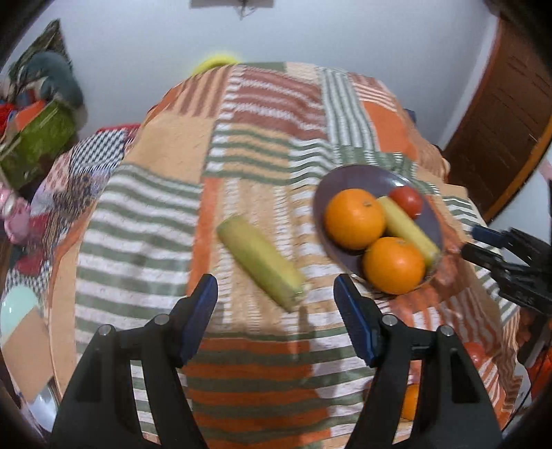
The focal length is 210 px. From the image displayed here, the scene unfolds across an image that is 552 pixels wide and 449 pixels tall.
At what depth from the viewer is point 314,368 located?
5.95 inches

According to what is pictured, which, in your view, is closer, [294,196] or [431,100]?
[294,196]

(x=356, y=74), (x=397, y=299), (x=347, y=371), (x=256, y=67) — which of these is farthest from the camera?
(x=356, y=74)

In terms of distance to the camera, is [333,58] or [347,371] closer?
[347,371]

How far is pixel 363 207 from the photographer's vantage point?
201 mm

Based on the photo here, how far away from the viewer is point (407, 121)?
0.457 metres

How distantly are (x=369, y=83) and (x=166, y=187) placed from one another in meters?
0.608

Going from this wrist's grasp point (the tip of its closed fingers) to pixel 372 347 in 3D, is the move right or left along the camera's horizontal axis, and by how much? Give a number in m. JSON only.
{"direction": "right", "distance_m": 0.032}

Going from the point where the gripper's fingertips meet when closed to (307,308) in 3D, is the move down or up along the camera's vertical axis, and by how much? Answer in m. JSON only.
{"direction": "down", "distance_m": 0.046}

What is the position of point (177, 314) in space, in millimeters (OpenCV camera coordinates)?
(-40, 37, 72)

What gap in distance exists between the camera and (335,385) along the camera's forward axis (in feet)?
0.458

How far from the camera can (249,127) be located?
0.302 metres

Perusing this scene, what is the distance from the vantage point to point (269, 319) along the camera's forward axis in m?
0.179

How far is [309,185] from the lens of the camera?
26.7 cm

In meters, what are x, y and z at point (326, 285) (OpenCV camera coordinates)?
(0.048, 0.060, 0.195)

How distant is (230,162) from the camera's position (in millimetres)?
276

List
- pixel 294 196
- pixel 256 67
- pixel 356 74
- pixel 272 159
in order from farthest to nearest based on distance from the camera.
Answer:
pixel 356 74
pixel 256 67
pixel 272 159
pixel 294 196

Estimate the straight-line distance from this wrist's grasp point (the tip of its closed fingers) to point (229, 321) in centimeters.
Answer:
7.7

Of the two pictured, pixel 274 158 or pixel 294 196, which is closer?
pixel 294 196

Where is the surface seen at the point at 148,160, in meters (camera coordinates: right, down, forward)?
(-0.162, -0.078, 0.224)

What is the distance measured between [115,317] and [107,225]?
0.088 m

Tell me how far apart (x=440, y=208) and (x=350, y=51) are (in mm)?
1172

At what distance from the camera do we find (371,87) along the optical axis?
0.472 metres

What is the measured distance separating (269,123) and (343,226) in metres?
0.211

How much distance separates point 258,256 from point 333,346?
109mm

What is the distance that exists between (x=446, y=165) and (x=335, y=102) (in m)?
0.356

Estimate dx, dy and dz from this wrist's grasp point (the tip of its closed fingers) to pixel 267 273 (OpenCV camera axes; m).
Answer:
(-0.008, 0.009, 0.052)
